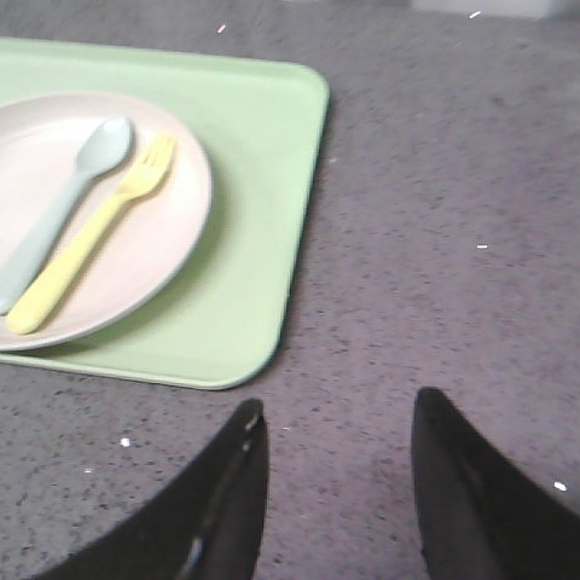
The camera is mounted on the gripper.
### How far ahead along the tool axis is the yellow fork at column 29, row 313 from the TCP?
Approx. 20.5 cm.

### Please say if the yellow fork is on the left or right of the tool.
Looks like left.

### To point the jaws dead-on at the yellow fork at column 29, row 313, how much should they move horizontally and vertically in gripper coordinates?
It's 17.4 cm to the left and 6.5 cm down.

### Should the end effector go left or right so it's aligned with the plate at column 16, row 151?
It's left for the plate.

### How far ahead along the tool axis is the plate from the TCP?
31.4 cm.

